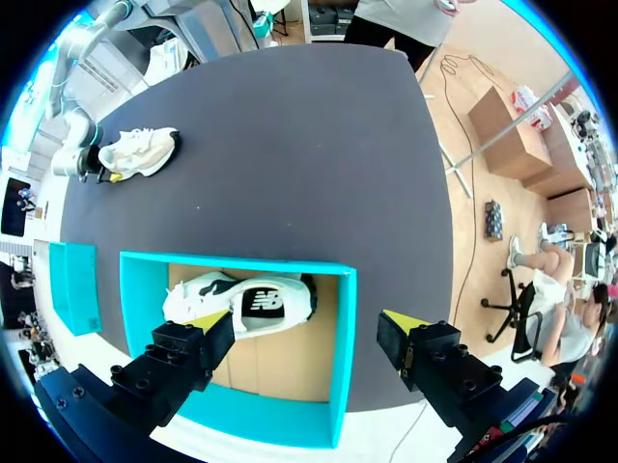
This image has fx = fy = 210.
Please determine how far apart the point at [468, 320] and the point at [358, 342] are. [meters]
1.259 metres.
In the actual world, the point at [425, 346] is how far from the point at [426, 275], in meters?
0.328 metres.
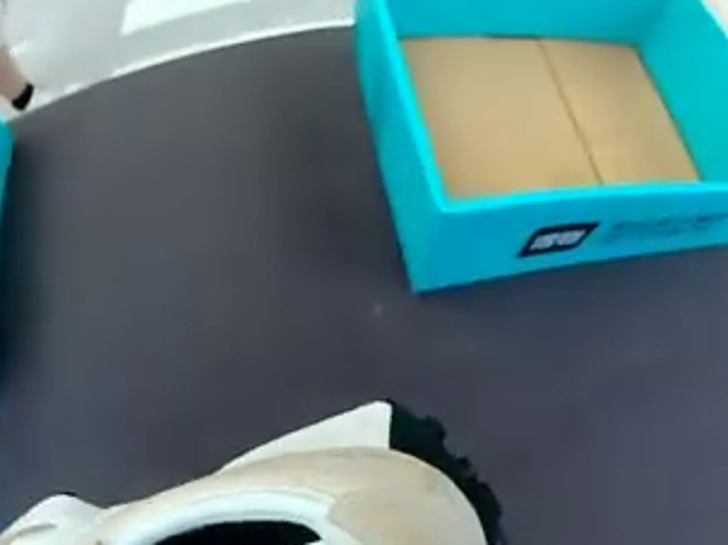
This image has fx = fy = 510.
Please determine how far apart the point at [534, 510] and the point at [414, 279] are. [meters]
0.212 metres.
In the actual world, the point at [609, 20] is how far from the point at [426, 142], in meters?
0.393 metres.
